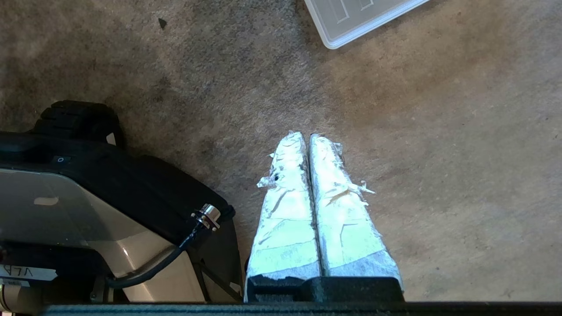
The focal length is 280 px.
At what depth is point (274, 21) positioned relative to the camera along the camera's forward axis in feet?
1.386

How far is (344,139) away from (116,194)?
0.355 metres

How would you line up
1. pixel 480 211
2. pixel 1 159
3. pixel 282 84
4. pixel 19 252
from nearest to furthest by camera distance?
pixel 1 159
pixel 19 252
pixel 282 84
pixel 480 211

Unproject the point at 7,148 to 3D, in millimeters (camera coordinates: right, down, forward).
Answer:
(-271, -11, 274)

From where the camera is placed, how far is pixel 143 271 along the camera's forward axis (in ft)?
1.012

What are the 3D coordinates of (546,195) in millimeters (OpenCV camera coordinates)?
(513, 70, 551)

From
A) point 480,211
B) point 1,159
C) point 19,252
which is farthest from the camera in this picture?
point 480,211

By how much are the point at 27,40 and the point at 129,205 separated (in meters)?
0.376

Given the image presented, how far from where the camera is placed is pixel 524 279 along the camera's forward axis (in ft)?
2.156

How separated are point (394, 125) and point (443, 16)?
6.83 inches

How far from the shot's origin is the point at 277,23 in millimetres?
423

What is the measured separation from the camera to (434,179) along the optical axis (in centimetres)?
52.6

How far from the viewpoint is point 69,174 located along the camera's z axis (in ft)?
0.861

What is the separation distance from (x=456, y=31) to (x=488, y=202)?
34.2 centimetres

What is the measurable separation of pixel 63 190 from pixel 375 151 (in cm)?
44.5

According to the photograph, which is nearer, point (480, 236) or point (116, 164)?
point (116, 164)

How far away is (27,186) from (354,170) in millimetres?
454

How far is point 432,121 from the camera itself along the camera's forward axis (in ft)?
1.572

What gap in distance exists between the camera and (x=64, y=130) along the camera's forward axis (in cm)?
38.4

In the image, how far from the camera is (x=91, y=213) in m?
0.281

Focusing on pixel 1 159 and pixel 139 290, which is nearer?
pixel 1 159

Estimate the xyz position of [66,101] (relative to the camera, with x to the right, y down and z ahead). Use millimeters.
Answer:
(-331, -88, 425)
